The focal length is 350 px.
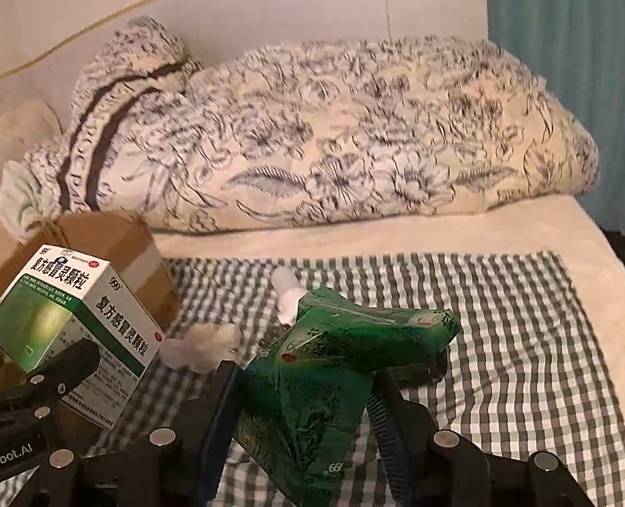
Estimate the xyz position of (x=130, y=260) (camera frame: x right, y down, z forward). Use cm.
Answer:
(-20.3, 0.5, 35.7)

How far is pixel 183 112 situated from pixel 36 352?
572 mm

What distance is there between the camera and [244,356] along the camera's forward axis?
38.0cm

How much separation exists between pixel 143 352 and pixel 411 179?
44.9cm

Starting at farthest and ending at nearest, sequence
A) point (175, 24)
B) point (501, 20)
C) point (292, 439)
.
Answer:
point (175, 24) → point (501, 20) → point (292, 439)

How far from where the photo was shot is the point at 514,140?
1.706ft

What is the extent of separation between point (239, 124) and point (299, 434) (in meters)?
0.56

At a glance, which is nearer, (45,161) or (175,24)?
(45,161)

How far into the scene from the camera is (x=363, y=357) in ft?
0.36

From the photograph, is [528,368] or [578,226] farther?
[578,226]

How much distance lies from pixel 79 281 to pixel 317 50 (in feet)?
2.36

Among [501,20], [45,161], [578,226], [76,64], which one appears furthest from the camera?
[76,64]

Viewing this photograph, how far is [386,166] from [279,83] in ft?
1.00

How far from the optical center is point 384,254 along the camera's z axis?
495 mm

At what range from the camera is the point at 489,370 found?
31.0 cm

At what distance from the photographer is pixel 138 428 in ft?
1.01

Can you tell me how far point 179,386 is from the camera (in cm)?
35.6

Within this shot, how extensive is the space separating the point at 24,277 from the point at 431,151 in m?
0.54

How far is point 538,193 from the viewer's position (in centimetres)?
53.9

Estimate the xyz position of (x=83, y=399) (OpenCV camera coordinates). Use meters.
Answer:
(-0.127, 0.079, 0.151)

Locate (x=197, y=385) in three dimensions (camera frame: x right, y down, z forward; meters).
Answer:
(-0.128, 0.146, 0.355)

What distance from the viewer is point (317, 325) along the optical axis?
113 millimetres

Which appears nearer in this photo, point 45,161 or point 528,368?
point 528,368
